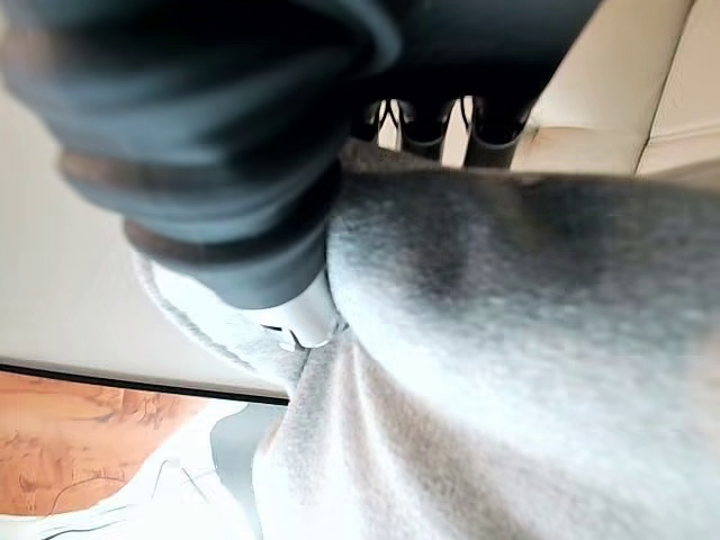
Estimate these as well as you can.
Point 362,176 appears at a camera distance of 85 millimeters.
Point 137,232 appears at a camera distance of 74 millimeters.
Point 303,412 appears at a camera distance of 119 millimeters.
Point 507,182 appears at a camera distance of 75 millimeters.
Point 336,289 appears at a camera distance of 91 millimeters.
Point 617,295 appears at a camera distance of 59 millimeters.
